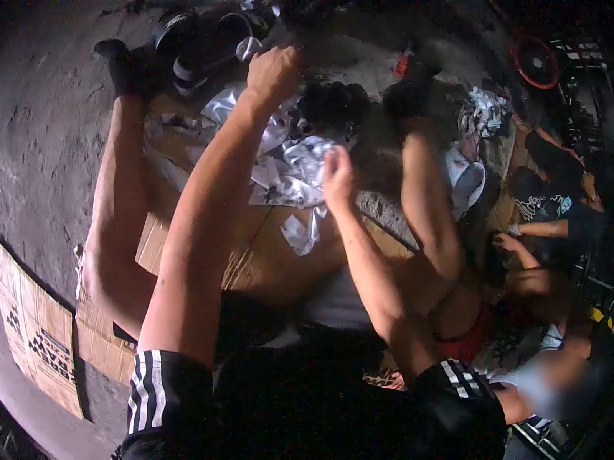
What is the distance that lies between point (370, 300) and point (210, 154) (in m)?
0.356

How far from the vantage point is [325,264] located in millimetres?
539

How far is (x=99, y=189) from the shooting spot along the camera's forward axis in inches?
12.50

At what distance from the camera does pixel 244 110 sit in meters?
0.256

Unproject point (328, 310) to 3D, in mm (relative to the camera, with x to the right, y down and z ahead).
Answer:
(51, 182, 514)

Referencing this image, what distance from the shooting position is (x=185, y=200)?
21.5 cm

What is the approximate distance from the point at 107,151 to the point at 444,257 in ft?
2.580

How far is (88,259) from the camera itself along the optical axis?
0.294 metres

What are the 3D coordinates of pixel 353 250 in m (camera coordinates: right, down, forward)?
(0.089, 0.039, 0.451)

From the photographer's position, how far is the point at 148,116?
15.56 inches

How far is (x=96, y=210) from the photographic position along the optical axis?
0.316m

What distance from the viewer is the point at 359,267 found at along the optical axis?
438 millimetres

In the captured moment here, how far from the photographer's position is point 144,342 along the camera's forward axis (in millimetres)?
158

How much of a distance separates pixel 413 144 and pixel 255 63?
1.382 feet

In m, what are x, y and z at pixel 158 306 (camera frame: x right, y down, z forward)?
(-0.135, 0.070, 0.176)

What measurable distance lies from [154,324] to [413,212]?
1.806 feet
